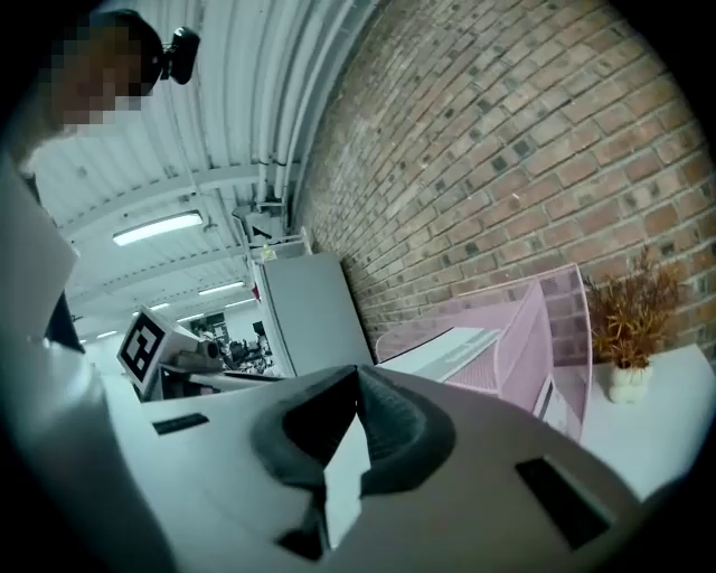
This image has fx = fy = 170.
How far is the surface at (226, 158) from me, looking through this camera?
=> 1.213 meters
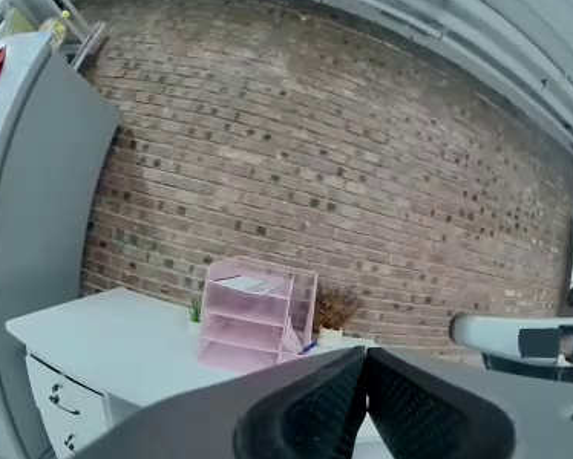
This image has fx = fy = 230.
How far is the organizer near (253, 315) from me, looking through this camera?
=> 0.611 meters
